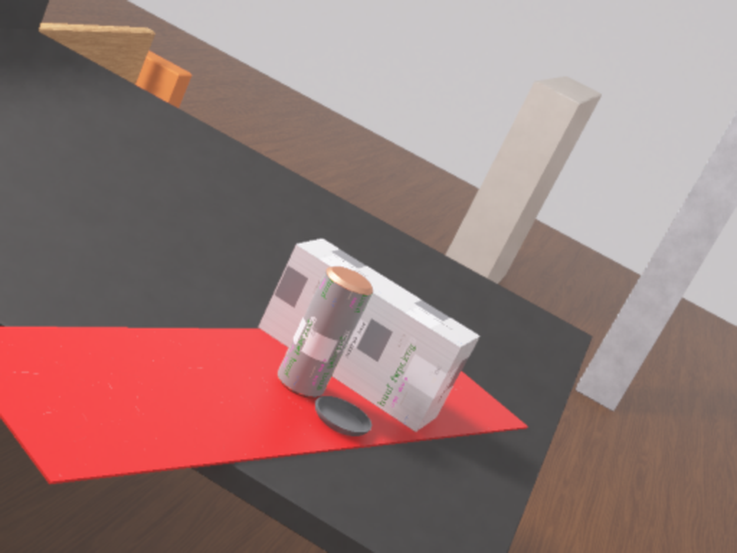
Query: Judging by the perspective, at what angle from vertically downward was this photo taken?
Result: 72 degrees
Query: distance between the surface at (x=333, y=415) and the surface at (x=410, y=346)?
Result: 11 centimeters
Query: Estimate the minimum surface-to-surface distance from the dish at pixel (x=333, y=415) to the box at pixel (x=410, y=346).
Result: 5 centimeters
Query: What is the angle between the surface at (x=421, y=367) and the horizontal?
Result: 90 degrees
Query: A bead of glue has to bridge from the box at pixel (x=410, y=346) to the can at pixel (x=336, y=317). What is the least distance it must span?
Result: 4 centimeters
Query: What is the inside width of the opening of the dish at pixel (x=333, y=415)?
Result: 6 centimeters
